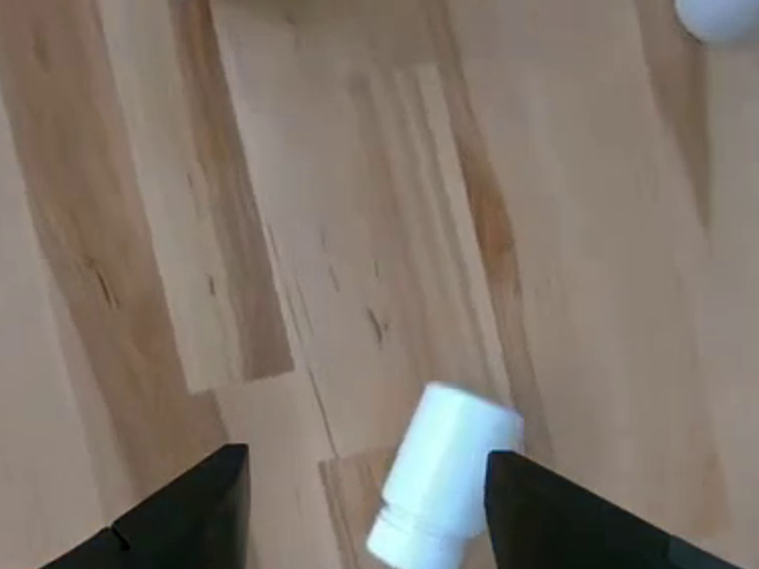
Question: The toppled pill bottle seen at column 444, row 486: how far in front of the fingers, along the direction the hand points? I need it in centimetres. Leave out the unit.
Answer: 12.1

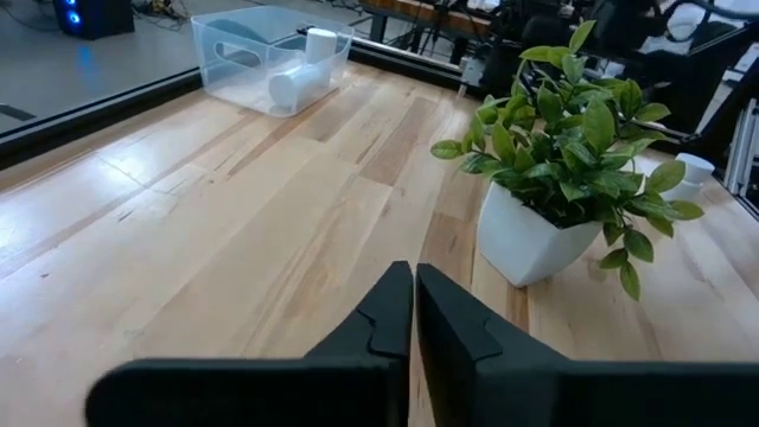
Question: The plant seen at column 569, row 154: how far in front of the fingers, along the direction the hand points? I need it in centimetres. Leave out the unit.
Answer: 12.2

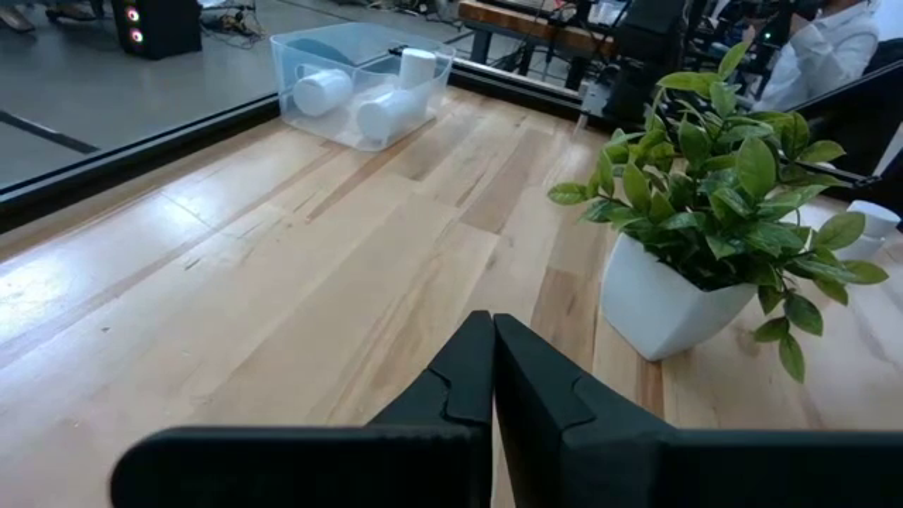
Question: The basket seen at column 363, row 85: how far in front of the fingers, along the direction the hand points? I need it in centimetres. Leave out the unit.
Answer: 39.4

